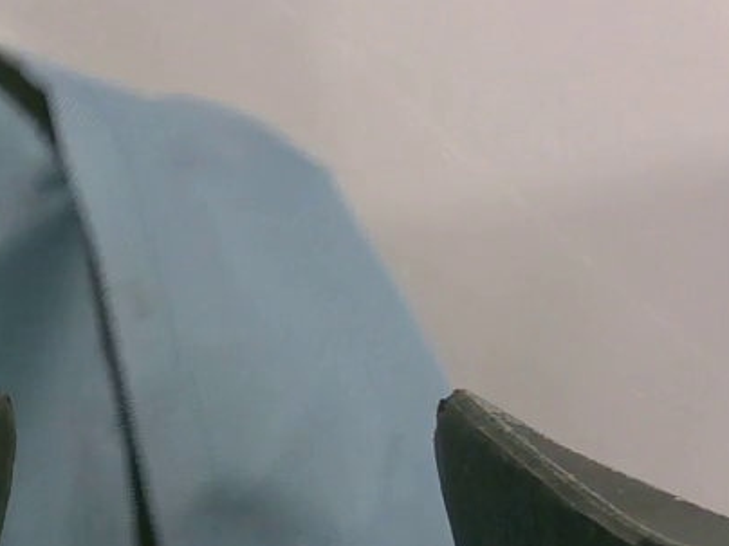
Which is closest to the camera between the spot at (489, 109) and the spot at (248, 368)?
The spot at (248, 368).
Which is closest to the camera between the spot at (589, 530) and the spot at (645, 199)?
The spot at (589, 530).
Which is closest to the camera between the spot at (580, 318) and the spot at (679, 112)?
The spot at (679, 112).
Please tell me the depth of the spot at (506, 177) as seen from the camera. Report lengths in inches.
27 inches.
